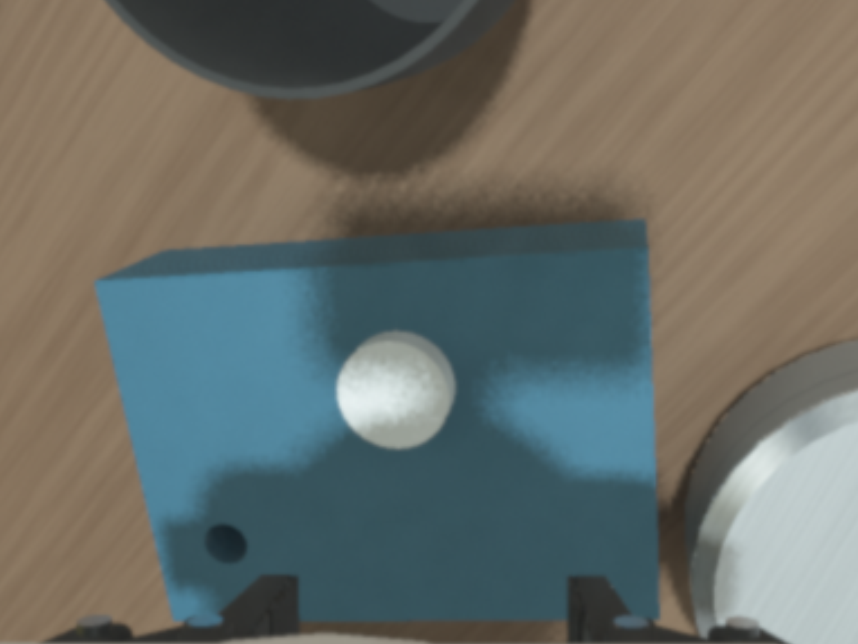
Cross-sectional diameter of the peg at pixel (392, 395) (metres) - 0.021 m
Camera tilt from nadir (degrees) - 19 deg
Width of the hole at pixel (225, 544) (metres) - 0.010 m
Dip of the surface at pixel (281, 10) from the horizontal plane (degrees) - 83 deg
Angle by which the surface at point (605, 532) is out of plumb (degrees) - 90 deg
